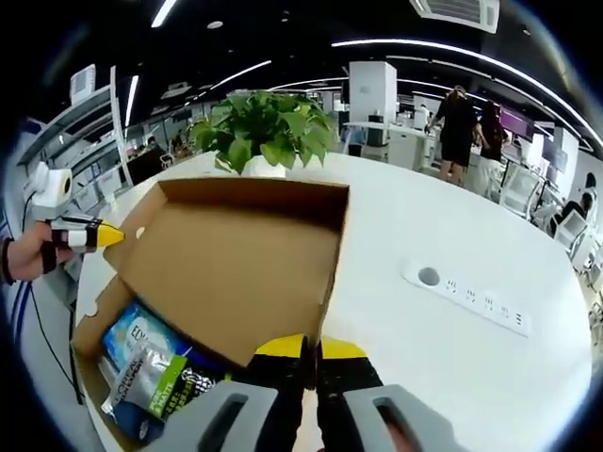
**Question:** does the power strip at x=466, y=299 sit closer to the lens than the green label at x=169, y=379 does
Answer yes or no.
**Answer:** no

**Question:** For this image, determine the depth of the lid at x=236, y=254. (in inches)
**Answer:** The camera is 7.2 in from the lid at x=236, y=254.

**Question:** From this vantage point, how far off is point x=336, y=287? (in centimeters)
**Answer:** Point x=336, y=287 sits about 28.7 cm away.

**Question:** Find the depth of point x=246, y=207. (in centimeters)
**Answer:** Roughly 21.8 cm from the viewpoint.

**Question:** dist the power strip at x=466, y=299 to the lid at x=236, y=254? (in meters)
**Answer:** Estimated: 0.342 m.

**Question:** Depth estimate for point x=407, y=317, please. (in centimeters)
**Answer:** I'd say 23.6 cm.

